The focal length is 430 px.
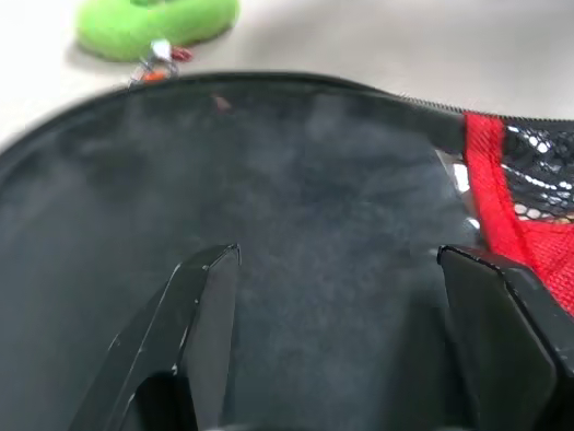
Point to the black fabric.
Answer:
[316,209]

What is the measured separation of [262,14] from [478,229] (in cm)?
16.2

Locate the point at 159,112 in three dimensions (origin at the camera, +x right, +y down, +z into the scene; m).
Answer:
(-0.046, -0.037, 0.157)

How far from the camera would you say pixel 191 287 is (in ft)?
0.25

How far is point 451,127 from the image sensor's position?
136mm

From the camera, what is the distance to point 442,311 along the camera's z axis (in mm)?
105

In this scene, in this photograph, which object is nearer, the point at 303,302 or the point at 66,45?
the point at 303,302

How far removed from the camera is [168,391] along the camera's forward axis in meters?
0.06

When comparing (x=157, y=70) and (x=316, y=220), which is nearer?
(x=316, y=220)

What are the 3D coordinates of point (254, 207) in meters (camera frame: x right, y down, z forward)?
(-0.010, -0.003, 0.132)

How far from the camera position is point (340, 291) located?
112 mm

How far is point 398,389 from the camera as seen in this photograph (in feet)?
0.32

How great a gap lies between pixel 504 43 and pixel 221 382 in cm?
18.9

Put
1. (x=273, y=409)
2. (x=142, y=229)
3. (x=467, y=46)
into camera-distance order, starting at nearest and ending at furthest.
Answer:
(x=273, y=409), (x=142, y=229), (x=467, y=46)

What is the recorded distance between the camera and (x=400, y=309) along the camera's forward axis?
4.22 inches

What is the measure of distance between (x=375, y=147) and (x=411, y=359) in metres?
0.07

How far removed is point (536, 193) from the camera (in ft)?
0.39

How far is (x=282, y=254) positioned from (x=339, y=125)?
52 mm
